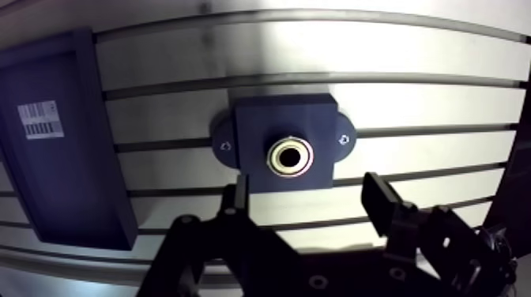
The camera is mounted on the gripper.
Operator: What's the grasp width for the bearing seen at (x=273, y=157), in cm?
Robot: 3.4 cm
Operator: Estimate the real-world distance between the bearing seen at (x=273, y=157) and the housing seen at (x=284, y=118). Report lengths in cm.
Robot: 3.0 cm
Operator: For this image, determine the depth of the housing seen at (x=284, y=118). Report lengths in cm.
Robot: 21.7 cm
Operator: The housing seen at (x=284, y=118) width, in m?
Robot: 0.077 m
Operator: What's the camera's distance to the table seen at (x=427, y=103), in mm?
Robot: 238 mm
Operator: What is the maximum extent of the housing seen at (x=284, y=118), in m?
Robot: 0.119 m
